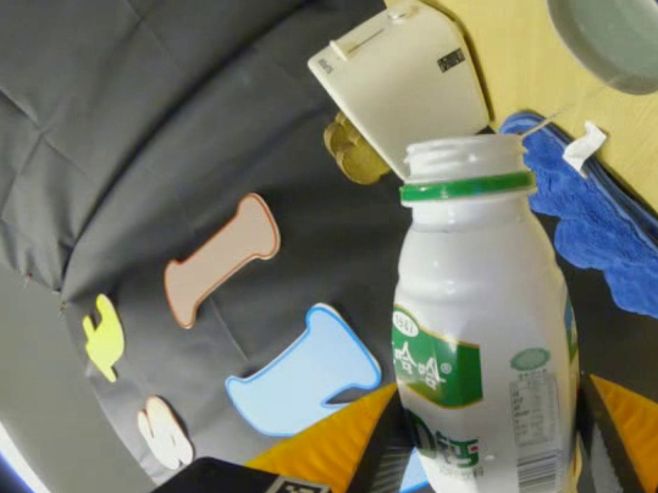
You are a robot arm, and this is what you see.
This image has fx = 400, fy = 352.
Which one is closer to the lens, the folded blue cloth @ (617, 232) or the white toaster @ (402, 78), in this image?
=> The folded blue cloth, it seems.
please estimate depth for the spot at (463, 25)
=> It's about 33.6 cm away.
Distance from the white toaster @ (402, 78) to the folded blue cloth @ (617, 232)?
=> Straight line: 29.1 cm.
At what distance from the camera does the spot at (409, 43) appear?
=> It's about 36.5 cm away.
camera to the spot at (353, 238) distance pls
=> It's 61.6 cm away.
Is the spot at (224, 349) more distant from the camera than 100 cm? Reply YES or NO.
=> NO
What distance separates the spot at (381, 115) from the camera?
=> I'd estimate 41.6 cm.
